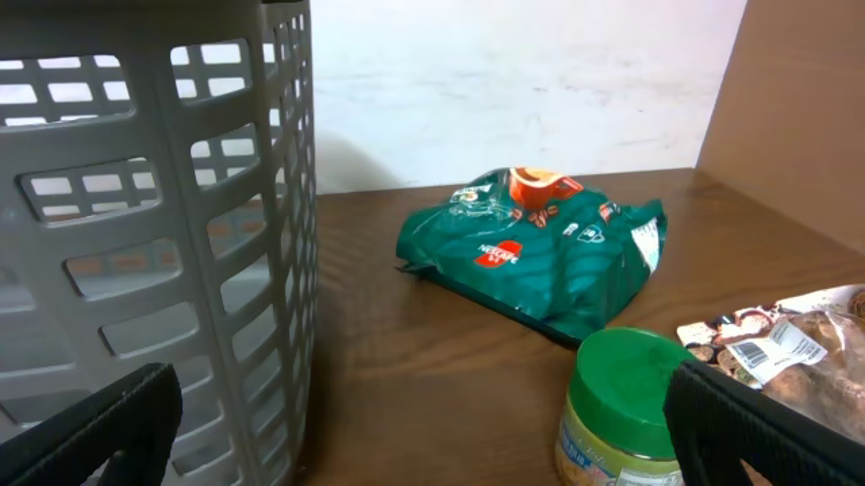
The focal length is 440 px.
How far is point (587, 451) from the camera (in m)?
0.219
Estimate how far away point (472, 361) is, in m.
0.341
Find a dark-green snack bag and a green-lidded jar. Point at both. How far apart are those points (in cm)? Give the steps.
Dark-green snack bag: pixel (542, 250), depth: about 36.2 cm
Green-lidded jar: pixel (625, 404), depth: about 20.3 cm
Gap across the image: about 6.9 cm
Depth gap = 36.2 - 20.3 = 15.9 cm
Straight-line distance = sqrt(gap across the image^2 + depth gap^2) = sqrt(6.9^2 + 15.9^2) = 17.3 cm
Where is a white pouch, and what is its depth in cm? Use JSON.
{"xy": [798, 336], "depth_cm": 30.3}
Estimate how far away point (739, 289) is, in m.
0.420
